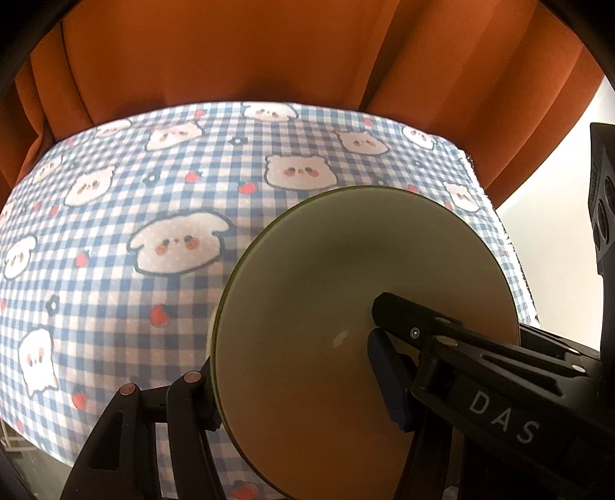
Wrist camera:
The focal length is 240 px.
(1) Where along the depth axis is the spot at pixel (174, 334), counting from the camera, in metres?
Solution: 0.188 m
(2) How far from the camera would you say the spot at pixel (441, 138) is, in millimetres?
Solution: 479 mm
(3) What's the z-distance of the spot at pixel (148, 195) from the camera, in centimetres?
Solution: 24.6 cm
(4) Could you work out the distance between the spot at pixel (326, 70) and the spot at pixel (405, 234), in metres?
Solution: 0.431 m
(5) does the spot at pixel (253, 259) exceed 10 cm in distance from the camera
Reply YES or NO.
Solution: NO
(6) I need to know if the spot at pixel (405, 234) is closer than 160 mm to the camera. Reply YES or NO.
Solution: YES
